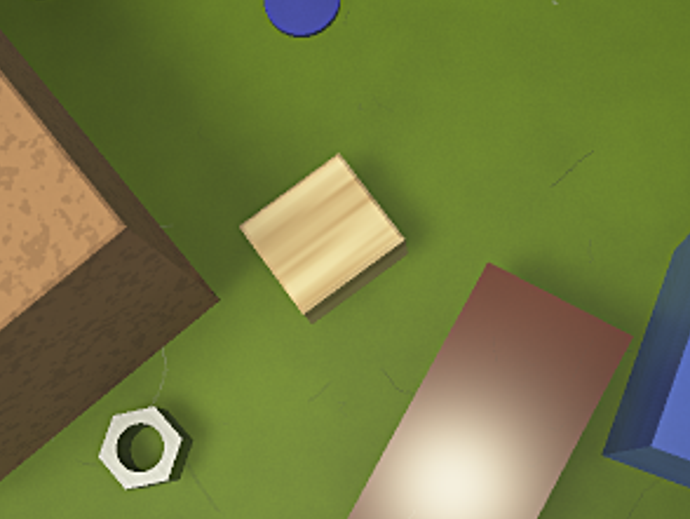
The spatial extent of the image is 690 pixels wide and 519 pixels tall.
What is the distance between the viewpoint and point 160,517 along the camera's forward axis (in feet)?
0.749

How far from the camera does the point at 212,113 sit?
0.255 meters

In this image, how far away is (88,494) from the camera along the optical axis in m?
0.232

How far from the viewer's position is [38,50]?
26.7cm

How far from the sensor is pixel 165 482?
0.228 metres

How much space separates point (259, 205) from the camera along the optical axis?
0.810 ft

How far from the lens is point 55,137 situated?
0.597 ft

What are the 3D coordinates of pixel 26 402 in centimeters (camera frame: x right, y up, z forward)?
(-7.5, -3.4, 20.7)

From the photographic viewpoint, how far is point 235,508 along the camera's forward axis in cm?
22.7
